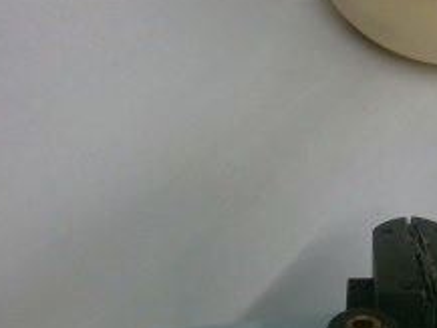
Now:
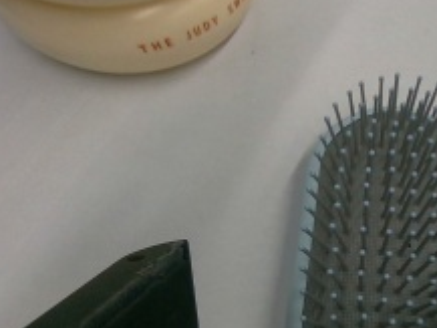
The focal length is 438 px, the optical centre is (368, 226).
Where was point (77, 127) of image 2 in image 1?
[375, 105]
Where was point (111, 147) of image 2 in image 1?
[408, 132]
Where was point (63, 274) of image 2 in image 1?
[360, 252]
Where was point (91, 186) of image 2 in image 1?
[389, 166]
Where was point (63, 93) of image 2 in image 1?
[361, 70]
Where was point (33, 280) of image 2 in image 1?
[330, 251]
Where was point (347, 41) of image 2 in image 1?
out of view
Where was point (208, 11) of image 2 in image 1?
out of view
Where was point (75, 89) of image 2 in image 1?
[373, 68]
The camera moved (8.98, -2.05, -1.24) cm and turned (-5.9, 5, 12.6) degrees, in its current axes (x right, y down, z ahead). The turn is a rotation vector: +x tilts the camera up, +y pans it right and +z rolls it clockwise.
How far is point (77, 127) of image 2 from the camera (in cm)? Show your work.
Same point in image 1: (375, 105)
Lens distortion: small
With the camera's turn undone = (375, 105) rotated by (5.9, -5, -12.6) degrees = (304, 60)
Disparity in x = 304 − 77 = 227 px
Pixels from centre = 304 − 368 = -64 px
Depth = (focal length × move right − pixels from centre × move ahead) / disparity = (438 × 8.98 − (-64) × (-1.24)) / 227 = (3933.24 − 79.36) / 227 = 3853.88 / 227 = 17.0 cm
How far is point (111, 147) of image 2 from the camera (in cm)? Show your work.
Same point in image 1: (408, 132)
Lens distortion: small
With the camera's turn undone = (408, 132) rotated by (5.9, -5, -12.6) degrees = (343, 82)
Disparity in x = 343 − 111 = 232 px
Pixels from centre = 343 − 368 = -25 px
Depth = (focal length × move right − pixels from centre × move ahead) / disparity = (438 × 8.98 − (-25) × (-1.24)) / 232 = (3933.24 − 31) / 232 = 3902.24 / 232 = 16.8 cm
